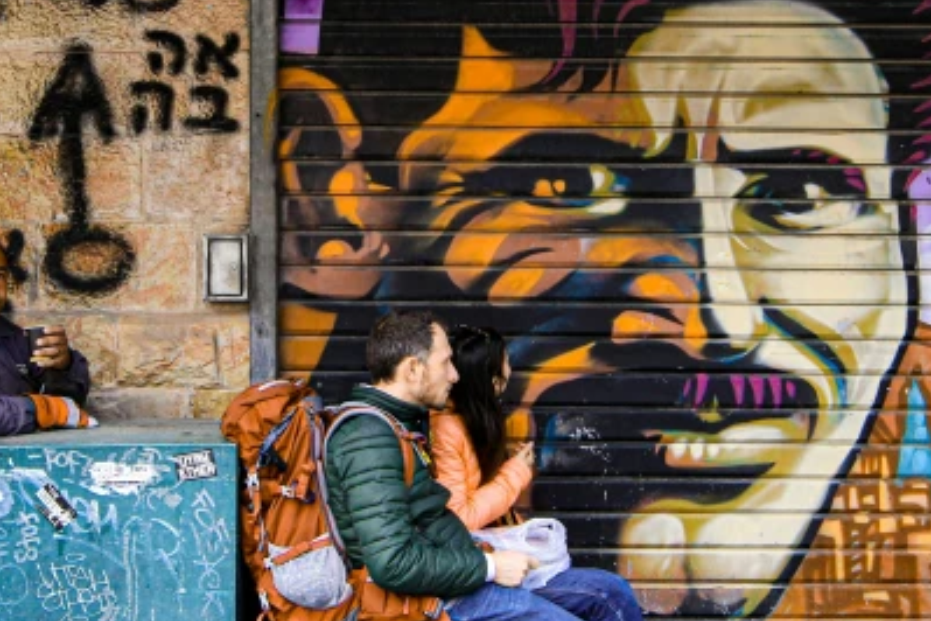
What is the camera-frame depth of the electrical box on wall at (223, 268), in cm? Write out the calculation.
Edge pixels: (226, 234), (226, 303)
Real size parallel to the image plane ≈ 24.3 cm
Size in the image = 303 - 234 = 69 px
Focal length ≈ 1450 px
Distance = focal length * real size / size in the image = 1450 * 24.3 / 69 = 510.7 cm
